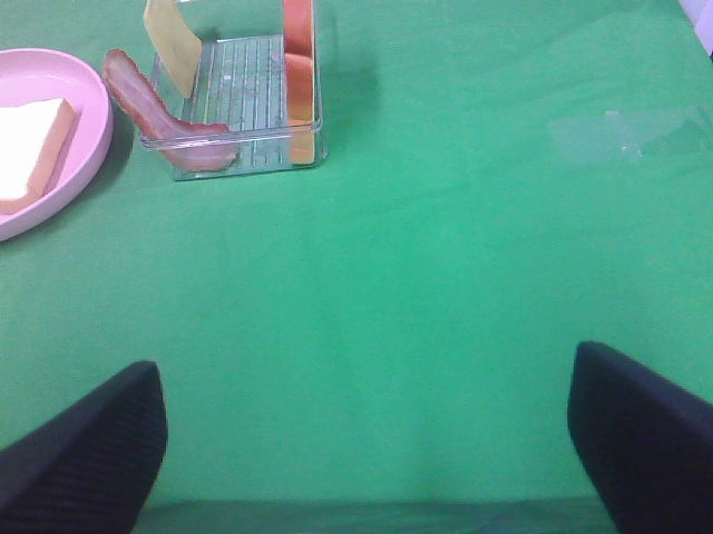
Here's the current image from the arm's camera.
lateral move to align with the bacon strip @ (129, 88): 6 in to the left
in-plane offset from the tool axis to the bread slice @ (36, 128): 10 in to the left, 0 in up
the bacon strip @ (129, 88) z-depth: 15 in
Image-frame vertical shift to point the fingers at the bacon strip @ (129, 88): Up
